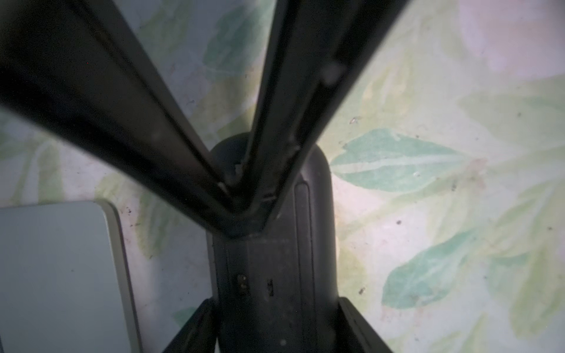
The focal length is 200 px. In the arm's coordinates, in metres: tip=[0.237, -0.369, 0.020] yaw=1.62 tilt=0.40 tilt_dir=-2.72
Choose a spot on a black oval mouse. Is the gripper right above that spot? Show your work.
Black oval mouse: pixel (269, 275)
Where the gripper would land: (276, 301)
Offset right in the image ≈ 0.001 m
Offset up in the image ≈ 0.024 m
Image right, in the arm's axes = (cos(yaw), sin(yaw)) = (cos(1.62), sin(1.62)) = (-0.049, 0.999)
Image up, in the arm's axes = (-sin(yaw), cos(yaw)) = (-0.999, -0.049)
Move = offset right · image right + offset up · image up = 0.001 · (-0.049, 0.999) + 0.024 · (-0.999, -0.049) = (-0.024, 0.000) m
Goal = tip + move = (0.237, -0.369) + (-0.024, 0.000) = (0.213, -0.369) m
Distance to move = √((-0.024)² + 0.000²) = 0.024 m
Lined up (within 0.02 m)? 0.024 ≥ 0.02, so no
